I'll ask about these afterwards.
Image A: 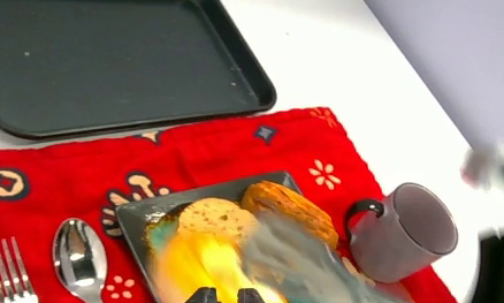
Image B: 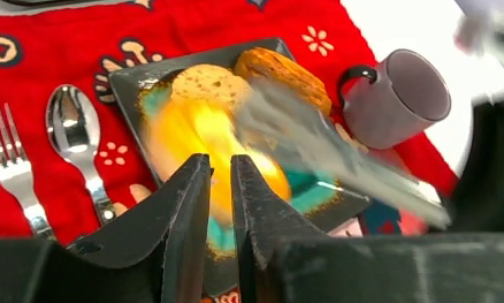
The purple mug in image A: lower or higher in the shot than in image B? lower
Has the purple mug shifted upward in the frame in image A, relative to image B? no
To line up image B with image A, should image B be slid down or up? down
